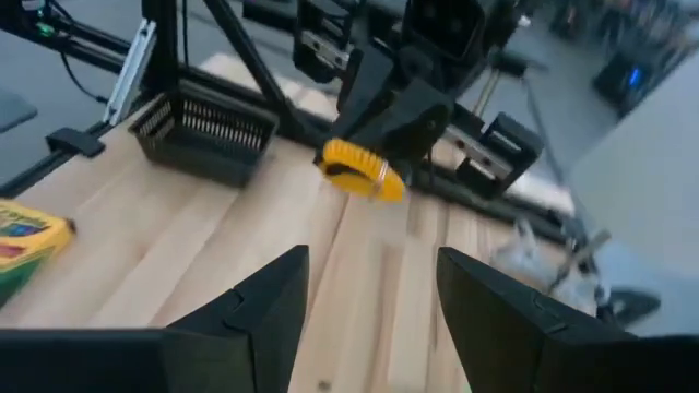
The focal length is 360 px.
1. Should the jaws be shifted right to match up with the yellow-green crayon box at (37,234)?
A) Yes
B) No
B)
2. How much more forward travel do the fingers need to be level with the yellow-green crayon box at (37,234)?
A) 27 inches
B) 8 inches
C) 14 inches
B)
